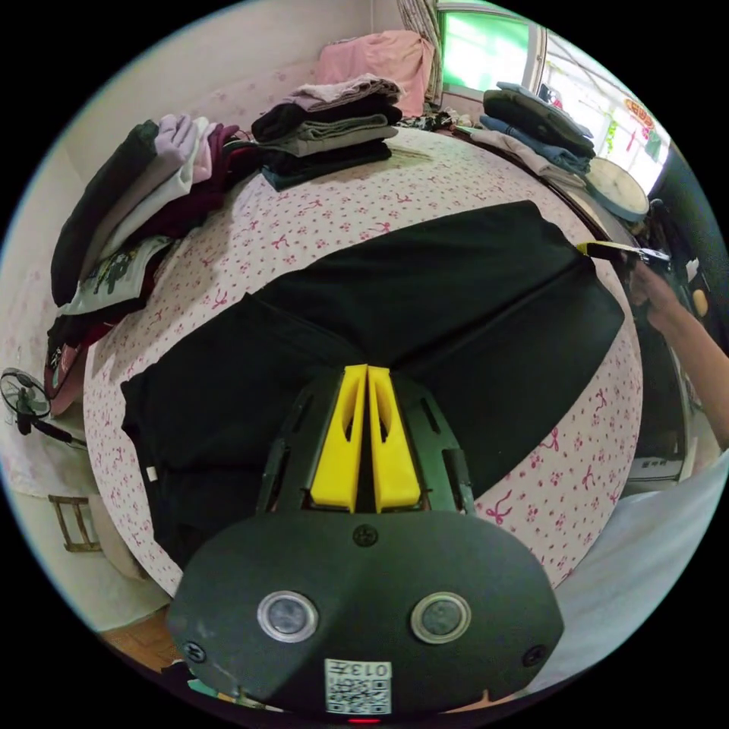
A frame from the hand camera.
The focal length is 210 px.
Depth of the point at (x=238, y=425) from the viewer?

Close to 7.8 inches.

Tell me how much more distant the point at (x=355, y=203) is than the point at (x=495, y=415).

4.6 inches, approximately.

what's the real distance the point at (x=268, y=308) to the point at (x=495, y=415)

Somewhere around 10.9 inches.

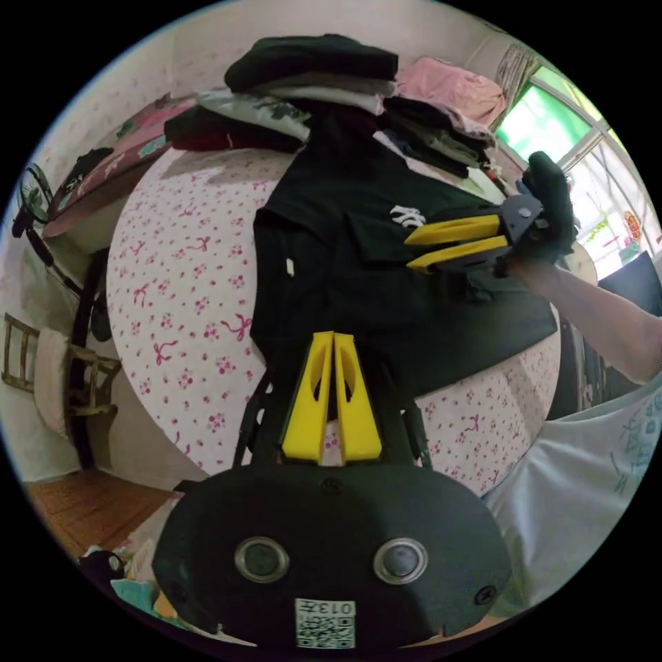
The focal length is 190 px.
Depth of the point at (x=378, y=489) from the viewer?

Close to 1.7 inches.

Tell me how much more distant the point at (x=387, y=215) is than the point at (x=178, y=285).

3.9 inches, approximately.

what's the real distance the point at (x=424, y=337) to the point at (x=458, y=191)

Somewhere around 20.2 inches.

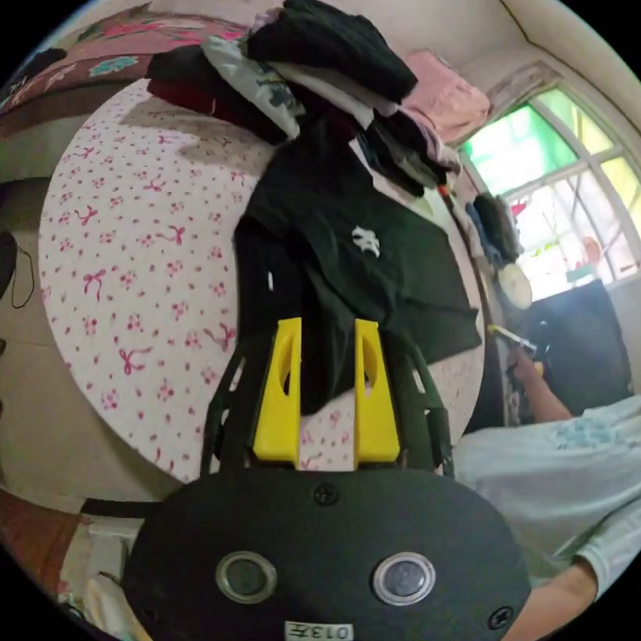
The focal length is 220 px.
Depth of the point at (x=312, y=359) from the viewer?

Close to 11.2 inches.

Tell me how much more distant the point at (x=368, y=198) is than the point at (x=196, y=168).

9.0 inches, approximately.

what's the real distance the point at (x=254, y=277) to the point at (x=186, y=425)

Somewhere around 7.4 inches.

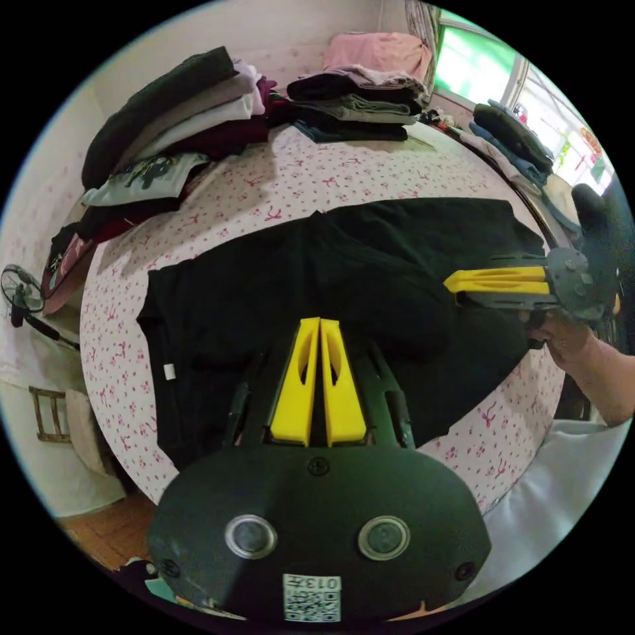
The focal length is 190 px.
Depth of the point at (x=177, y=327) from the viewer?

Close to 7.8 inches.

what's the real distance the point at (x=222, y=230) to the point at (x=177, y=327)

Somewhere around 6.4 inches.

